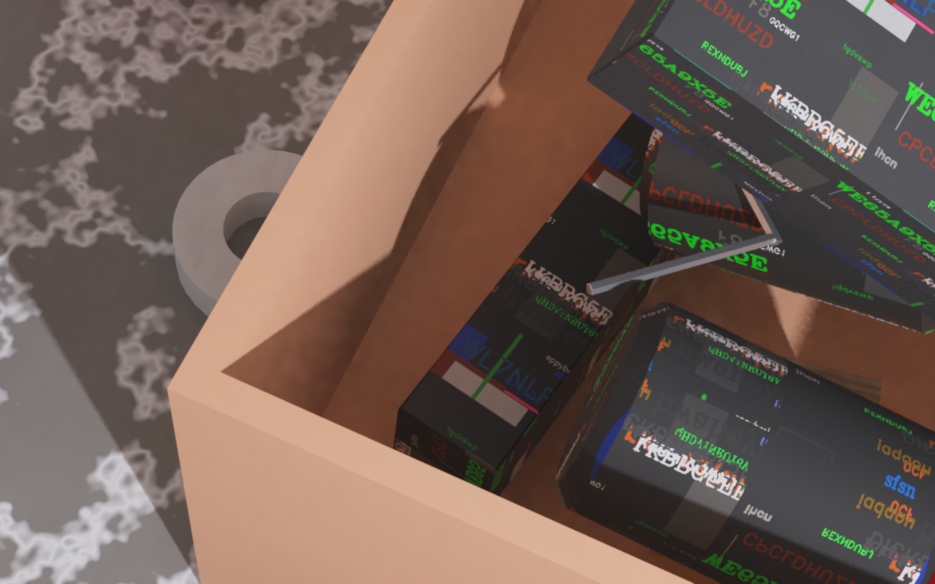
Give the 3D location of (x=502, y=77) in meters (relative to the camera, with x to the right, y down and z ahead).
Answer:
(0.014, -0.087, 0.688)

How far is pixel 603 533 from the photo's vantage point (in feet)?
1.977

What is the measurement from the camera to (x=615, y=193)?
61.2cm

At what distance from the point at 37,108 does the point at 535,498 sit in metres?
0.250

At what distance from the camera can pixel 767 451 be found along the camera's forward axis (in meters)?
0.476

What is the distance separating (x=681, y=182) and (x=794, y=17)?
0.121 meters

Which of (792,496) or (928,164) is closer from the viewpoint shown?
(928,164)

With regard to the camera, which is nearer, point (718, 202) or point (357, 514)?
point (357, 514)

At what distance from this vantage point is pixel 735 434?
0.476m

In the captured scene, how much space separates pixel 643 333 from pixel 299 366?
0.114 metres

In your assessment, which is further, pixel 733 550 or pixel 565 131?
pixel 565 131

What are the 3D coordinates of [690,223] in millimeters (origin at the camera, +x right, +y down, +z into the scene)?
(74, -23, 559)

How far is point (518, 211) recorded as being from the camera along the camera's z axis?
66.0cm

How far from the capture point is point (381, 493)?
16.98 inches

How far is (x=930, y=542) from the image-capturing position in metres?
0.477

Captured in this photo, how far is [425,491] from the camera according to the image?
0.426 metres

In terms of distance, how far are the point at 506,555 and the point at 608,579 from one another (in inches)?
1.09
